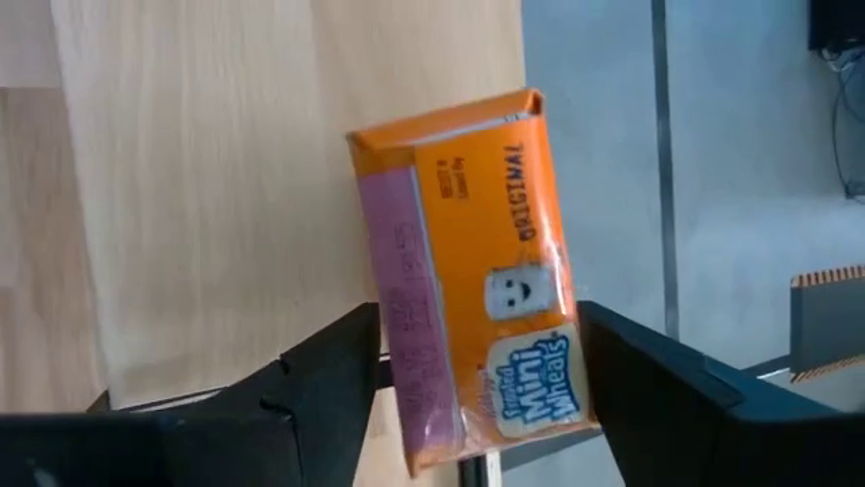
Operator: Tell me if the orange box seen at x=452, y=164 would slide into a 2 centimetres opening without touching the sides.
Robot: No
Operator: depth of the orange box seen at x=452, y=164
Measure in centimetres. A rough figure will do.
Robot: Around 9 centimetres.
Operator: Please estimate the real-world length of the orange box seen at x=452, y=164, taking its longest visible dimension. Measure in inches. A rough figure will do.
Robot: Maybe 3 inches.
